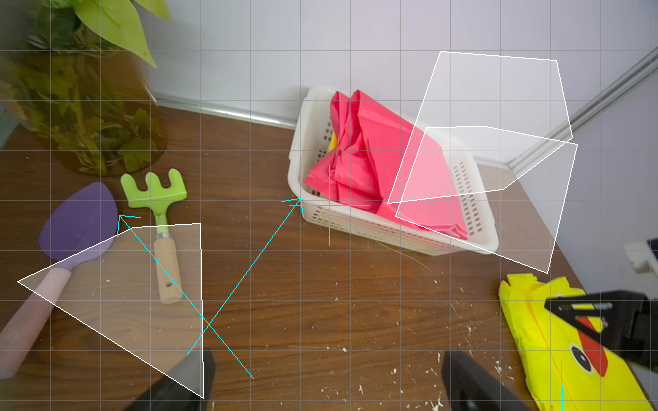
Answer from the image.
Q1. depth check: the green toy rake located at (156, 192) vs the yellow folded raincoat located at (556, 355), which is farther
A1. That's the yellow folded raincoat.

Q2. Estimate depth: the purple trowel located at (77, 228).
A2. Looks like 29.4 centimeters.

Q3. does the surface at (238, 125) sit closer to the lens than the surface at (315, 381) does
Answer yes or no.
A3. no

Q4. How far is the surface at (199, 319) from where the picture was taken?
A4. The surface at (199, 319) sits about 29.1 centimeters away.

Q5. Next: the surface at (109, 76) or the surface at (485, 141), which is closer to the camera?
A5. The surface at (109, 76), it seems.

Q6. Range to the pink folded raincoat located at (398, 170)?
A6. About 35.7 centimeters from the camera.

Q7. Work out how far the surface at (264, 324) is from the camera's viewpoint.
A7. Maybe 31.1 centimeters.

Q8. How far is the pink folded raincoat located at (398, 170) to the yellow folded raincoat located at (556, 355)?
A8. Best guess: 41.1 centimeters.

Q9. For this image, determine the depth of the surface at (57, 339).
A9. 24.4 centimeters or so.

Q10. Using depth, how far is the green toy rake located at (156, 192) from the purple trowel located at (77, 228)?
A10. Roughly 9.4 centimeters in a straight line.

